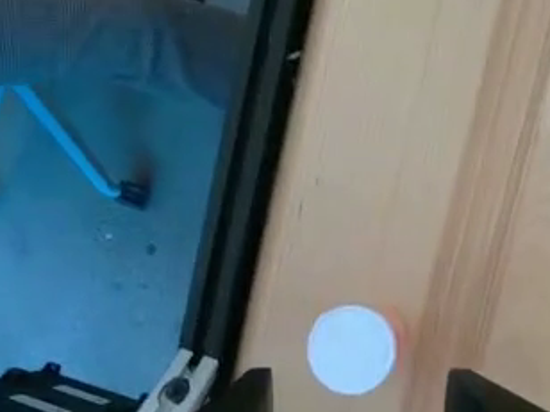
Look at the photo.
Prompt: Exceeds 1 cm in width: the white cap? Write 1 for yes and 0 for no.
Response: 1

